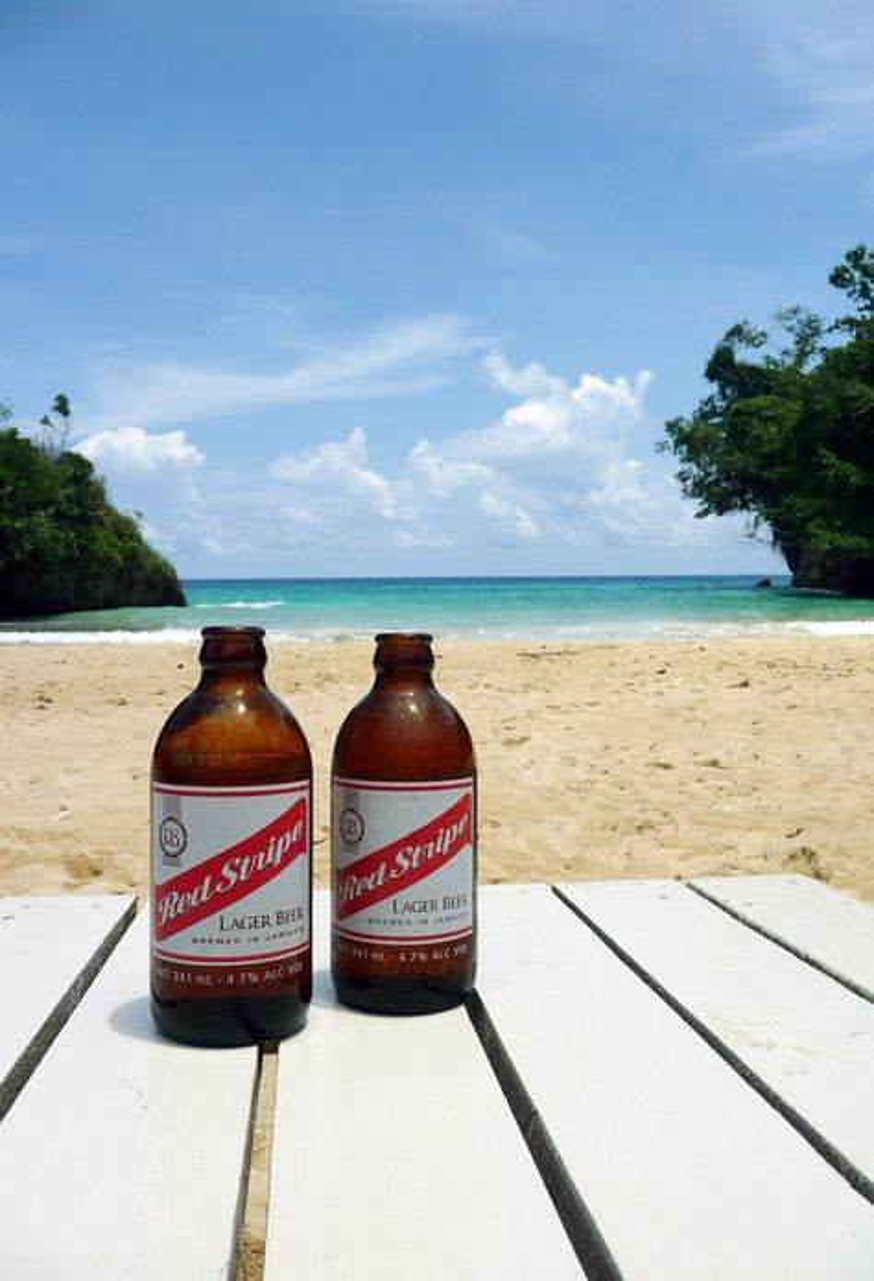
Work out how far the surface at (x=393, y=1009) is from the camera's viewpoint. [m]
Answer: It's about 0.774 meters away.
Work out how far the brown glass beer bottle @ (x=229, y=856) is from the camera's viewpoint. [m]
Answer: It's about 0.715 meters away.
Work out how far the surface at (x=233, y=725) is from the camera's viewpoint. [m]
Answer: It's about 0.728 meters away.
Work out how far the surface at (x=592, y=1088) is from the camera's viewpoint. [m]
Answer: It's about 0.696 meters away.
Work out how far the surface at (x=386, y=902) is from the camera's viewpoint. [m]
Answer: It's about 0.753 meters away.
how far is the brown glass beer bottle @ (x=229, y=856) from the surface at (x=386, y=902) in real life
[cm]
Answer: Roughly 7.7 centimeters in a straight line.
